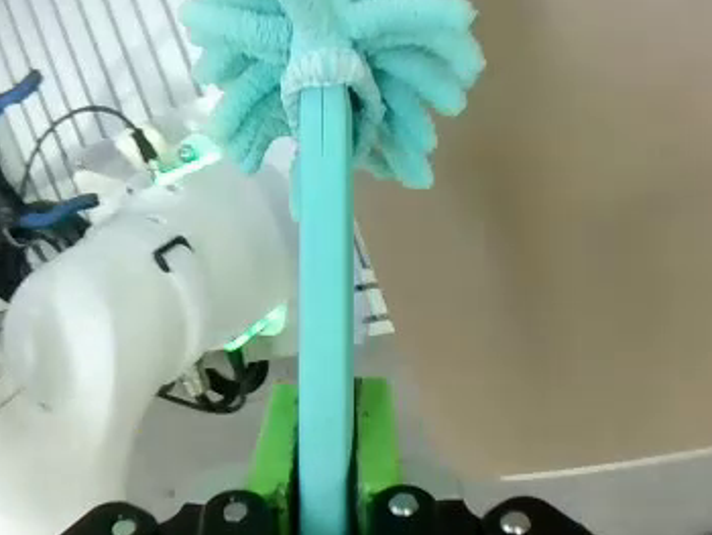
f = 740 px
The spot at pixel (684, 371) or the spot at pixel (293, 397): which one is nearer the camera?
The spot at pixel (293, 397).
Checking: how far is the spot at pixel (330, 33) from my camera right now?
Around 0.125 metres.
Does the spot at pixel (501, 468) appear deeper in the image than the spot at pixel (696, 377)? Reply YES or NO.
YES.
Please determine how far apart the spot at pixel (684, 371) and the spot at pixel (501, 468) are.
Around 0.137 metres.
Along the viewing direction, how far away is the spot at pixel (440, 224)?
Around 0.418 metres.
